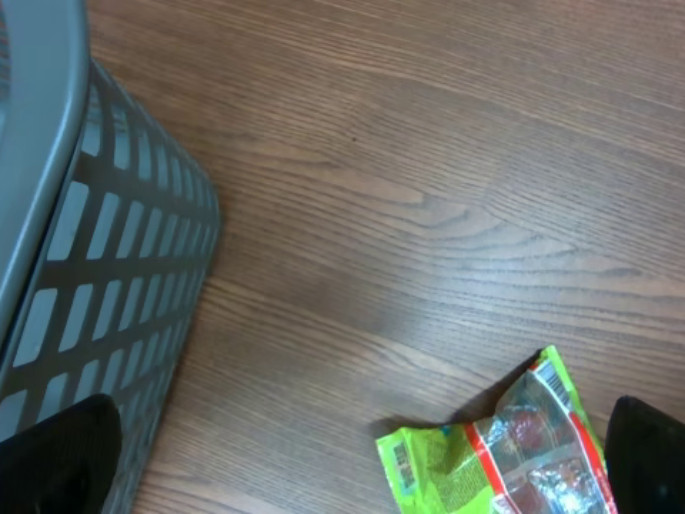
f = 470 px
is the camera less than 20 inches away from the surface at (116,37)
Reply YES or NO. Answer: YES
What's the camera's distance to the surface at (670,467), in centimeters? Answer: The surface at (670,467) appears at a camera distance of 7.0 centimeters.
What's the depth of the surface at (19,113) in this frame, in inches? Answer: The surface at (19,113) sits 4.3 inches from the camera.
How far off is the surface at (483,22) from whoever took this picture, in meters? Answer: The range from the camera to the surface at (483,22) is 0.384 meters.
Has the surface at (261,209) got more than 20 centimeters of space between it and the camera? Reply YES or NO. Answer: YES
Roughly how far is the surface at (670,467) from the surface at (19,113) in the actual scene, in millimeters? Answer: The surface at (670,467) and the surface at (19,113) are 148 millimeters apart.
